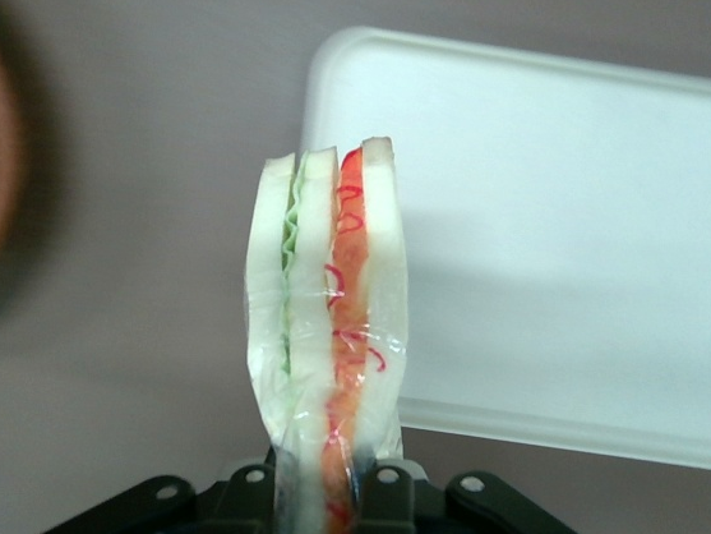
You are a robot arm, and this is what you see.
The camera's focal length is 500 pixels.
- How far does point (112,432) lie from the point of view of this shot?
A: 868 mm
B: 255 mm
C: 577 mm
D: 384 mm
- D
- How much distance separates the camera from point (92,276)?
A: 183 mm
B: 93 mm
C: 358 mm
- C
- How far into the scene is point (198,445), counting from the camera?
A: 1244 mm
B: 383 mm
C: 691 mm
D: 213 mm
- B
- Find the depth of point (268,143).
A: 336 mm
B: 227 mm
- A
